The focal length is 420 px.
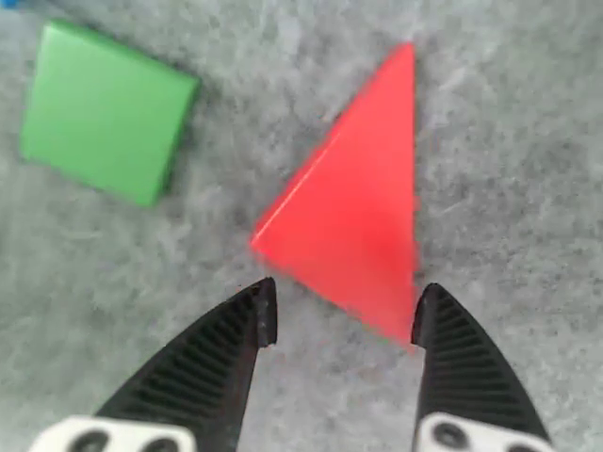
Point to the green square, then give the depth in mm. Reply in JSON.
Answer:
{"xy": [104, 113], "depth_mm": 108}

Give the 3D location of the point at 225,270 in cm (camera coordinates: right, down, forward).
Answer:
(-2.8, 1.5, 14.0)

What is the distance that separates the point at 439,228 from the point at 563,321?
0.222 ft

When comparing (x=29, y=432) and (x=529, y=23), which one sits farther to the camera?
(x=29, y=432)

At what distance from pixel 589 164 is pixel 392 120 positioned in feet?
0.232

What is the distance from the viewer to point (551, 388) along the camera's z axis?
0.578 ft

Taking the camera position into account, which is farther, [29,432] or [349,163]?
[29,432]

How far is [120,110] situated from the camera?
10.9cm

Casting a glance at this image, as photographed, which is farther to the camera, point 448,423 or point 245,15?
point 245,15

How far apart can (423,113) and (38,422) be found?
176mm

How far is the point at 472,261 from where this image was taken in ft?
0.485

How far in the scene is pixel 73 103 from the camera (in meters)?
0.106

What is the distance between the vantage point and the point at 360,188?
123 mm

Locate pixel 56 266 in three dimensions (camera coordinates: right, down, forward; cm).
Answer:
(-8.0, 1.3, 13.4)

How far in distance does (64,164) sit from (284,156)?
59mm

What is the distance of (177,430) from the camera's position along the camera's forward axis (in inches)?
2.86

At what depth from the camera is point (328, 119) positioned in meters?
0.123

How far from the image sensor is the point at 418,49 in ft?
0.388
